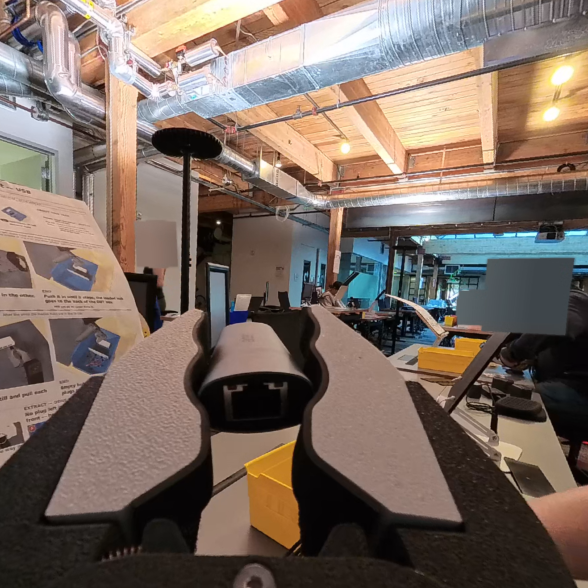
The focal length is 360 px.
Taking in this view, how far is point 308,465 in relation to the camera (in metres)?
0.068

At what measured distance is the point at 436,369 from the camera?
82.17 inches

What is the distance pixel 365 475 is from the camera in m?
0.067

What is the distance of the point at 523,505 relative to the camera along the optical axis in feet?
0.214

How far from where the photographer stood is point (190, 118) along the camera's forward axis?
15.786 feet

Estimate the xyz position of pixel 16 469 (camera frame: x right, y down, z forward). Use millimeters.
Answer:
(-53, 34, 60)

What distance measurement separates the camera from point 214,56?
2.921m

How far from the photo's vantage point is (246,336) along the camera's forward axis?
12.6 centimetres

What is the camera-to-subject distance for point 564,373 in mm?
1969

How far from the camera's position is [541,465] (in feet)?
3.111

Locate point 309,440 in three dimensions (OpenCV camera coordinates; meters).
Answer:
(0.003, 0.031, 0.073)
